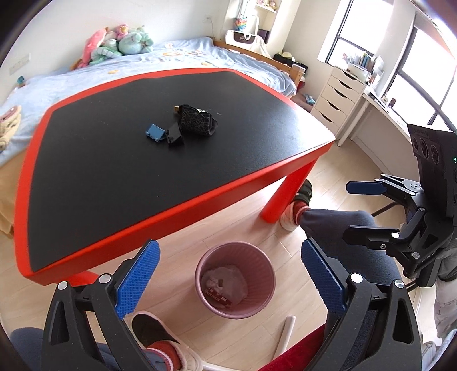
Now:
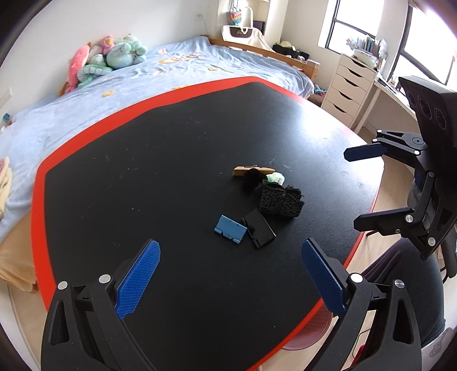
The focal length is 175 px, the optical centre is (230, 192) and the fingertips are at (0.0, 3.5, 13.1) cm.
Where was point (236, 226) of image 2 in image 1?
[158, 130]
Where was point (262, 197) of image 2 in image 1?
[181, 115]
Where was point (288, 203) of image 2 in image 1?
[199, 119]
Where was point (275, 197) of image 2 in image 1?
[188, 113]
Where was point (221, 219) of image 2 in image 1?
[151, 126]
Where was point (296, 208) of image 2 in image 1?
[203, 122]
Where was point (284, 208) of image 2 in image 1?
[196, 124]
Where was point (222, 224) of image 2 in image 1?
[151, 129]
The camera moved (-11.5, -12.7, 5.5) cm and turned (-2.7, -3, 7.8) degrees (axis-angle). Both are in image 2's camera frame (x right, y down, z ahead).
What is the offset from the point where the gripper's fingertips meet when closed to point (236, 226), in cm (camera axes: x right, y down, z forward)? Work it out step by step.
Same point in image 1: (158, 130)
Lens distortion: too large to triangulate
Depth ≈ 18.5 cm
Right of the camera = (x − centre x) × depth ÷ focal length = (236 − 230) × 18.5 ÷ 175 = 0.6 cm
Down from the camera = (y − centre y) × depth ÷ focal length = (226 − 192) × 18.5 ÷ 175 = 3.6 cm
From the fingertips = (right, down, depth) − fingertips = (0.6, 3.6, 18.5) − (0.0, 3.5, 13.1) = (0.6, 0.1, 5.4) cm
Between the fingers? no
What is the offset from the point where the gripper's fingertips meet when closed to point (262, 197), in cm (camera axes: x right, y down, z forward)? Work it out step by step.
Same point in image 1: (181, 115)
Lens distortion: too large to triangulate
Depth ≈ 19.6 cm
Right of the camera = (x − centre x) × depth ÷ focal length = (262 − 230) × 19.6 ÷ 175 = 3.6 cm
Down from the camera = (y − centre y) × depth ÷ focal length = (197 − 192) × 19.6 ÷ 175 = 0.6 cm
From the fingertips = (right, down, depth) − fingertips = (3.6, 0.6, 19.6) − (0.0, 3.5, 13.1) = (3.6, -2.9, 6.5) cm
Between the fingers? no
